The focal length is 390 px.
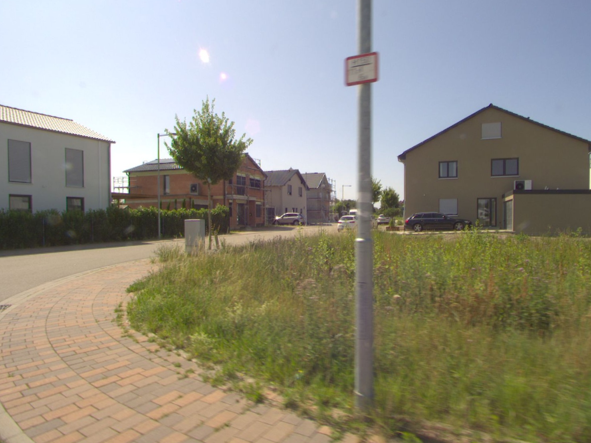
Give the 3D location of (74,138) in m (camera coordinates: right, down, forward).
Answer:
(-12.80, -4.63, 23.28)

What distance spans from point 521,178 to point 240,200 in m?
26.3

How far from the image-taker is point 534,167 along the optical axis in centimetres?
2859

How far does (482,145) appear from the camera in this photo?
29.9 meters

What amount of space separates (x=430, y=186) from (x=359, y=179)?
30.5 m

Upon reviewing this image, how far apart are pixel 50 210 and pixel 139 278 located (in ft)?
44.8

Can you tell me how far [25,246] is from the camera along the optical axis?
1886 centimetres

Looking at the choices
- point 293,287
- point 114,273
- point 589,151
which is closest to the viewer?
point 293,287

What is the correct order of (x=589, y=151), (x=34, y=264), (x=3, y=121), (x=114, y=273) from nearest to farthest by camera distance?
(x=114, y=273) → (x=34, y=264) → (x=3, y=121) → (x=589, y=151)

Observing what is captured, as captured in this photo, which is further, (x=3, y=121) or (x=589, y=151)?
(x=589, y=151)

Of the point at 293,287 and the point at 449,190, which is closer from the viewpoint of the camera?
the point at 293,287

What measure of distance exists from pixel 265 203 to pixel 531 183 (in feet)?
110

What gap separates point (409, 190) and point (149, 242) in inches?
799

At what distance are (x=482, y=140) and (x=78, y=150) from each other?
92.0ft

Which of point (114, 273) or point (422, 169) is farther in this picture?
point (422, 169)

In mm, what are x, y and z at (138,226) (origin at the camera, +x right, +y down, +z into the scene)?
(-9471, 312, 24110)

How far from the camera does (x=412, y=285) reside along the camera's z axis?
245 inches

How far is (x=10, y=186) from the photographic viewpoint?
2045 cm

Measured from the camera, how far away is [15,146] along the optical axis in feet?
67.8

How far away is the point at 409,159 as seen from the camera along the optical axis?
32.0 m

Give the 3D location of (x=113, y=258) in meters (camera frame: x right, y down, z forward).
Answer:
(-7.04, 1.36, 15.44)

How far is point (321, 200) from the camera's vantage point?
2656 inches

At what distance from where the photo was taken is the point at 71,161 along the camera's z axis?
76.0ft
